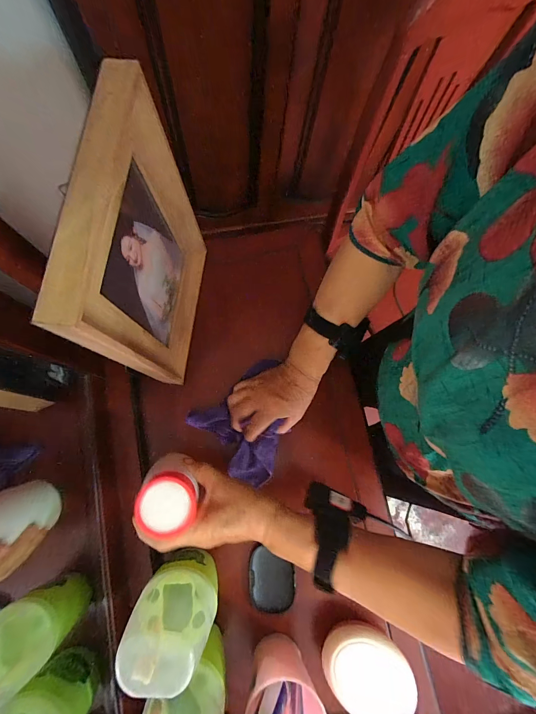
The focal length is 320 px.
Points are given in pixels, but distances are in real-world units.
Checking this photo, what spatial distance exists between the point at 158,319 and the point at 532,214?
1.278 ft

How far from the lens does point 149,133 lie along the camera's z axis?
0.336 m

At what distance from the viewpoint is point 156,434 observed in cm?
50.4

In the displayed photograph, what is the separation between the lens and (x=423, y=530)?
3.908 feet

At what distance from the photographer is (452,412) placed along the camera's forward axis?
258 millimetres

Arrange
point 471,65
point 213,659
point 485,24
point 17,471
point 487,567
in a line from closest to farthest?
point 487,567 < point 213,659 < point 17,471 < point 485,24 < point 471,65

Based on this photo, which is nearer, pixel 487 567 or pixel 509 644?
pixel 509 644

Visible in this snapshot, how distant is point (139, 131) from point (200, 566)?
50.2cm

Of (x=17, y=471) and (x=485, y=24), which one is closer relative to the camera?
(x=17, y=471)

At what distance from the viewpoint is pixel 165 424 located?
1.683 feet

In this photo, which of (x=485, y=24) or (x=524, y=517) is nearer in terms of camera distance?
(x=524, y=517)

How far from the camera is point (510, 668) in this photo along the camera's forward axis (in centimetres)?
23.3

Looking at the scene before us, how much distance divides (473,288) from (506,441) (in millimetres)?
110

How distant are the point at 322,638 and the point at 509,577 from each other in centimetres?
36.2

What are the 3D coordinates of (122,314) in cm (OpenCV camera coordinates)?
(-15.6, -4.5, 33.1)

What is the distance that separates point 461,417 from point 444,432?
2.8cm

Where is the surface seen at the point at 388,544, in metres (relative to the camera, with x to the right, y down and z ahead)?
(0.125, 0.198, 0.332)

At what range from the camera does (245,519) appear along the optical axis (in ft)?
1.099

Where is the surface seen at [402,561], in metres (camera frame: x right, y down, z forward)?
(0.130, 0.201, 0.309)

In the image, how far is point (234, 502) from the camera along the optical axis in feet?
1.124

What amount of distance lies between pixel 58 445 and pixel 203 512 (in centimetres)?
32.3

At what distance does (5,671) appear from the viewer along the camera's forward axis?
0.299m

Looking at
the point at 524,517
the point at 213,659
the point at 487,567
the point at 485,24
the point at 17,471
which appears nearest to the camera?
the point at 524,517
